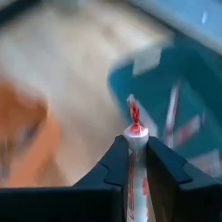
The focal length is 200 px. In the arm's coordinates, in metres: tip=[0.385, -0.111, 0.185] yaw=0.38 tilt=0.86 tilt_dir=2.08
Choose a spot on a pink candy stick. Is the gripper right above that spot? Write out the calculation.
Pink candy stick: at (133, 133)
Where the gripper would land: (138, 145)
Error right in the picture ≈ -0.002 m
Error up in the picture ≈ 0.001 m
Picture right, in the arm's axes = (cos(yaw), sin(yaw)) = (cos(0.38), sin(0.38)) = (0.929, 0.371)
Picture up, in the arm's axes = (-sin(yaw), cos(yaw)) = (-0.371, 0.929)
Move = error right * picture right + error up * picture up = -0.002 * (0.929, 0.371) + 0.001 * (-0.371, 0.929) = (-0.002, 0.000) m
Goal = tip + move = (0.385, -0.111) + (-0.002, 0.000) = (0.383, -0.111) m
Distance to move = sqrt((-0.002)^2 + 0.000^2) = 0.002 m
Lined up (within 0.02 m)? 0.002 < 0.02, so yes
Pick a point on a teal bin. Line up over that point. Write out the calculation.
Teal bin: at (198, 117)
Where the gripper would land: (138, 145)
Error right in the picture ≈ 0.088 m
Error up in the picture ≈ 0.104 m
Picture right, in the arm's axes = (cos(yaw), sin(yaw)) = (cos(0.38), sin(0.38)) = (0.929, 0.371)
Picture up, in the arm's axes = (-sin(yaw), cos(yaw)) = (-0.371, 0.929)
Move = error right * picture right + error up * picture up = 0.088 * (0.929, 0.371) + 0.104 * (-0.371, 0.929) = (0.043, 0.129) m
Goal = tip + move = (0.385, -0.111) + (0.043, 0.129) = (0.428, 0.018) m
Distance to move = sqrt(0.043^2 + 0.129^2) = 0.136 m
Already lined up (within 0.02 m)? 0.136 >= 0.02, so no
